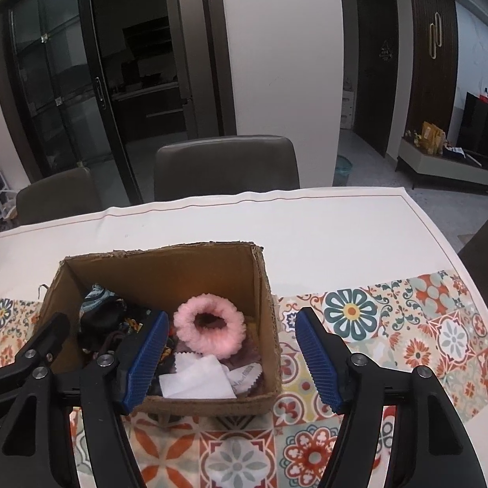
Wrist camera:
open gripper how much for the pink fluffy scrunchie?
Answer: I'd say 8.5 centimeters.
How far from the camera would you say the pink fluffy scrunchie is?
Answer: Around 26.7 centimeters.
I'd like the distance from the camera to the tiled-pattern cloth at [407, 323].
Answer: Around 29.8 centimeters.
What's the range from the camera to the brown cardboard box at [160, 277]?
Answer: Its depth is about 27.0 centimeters.
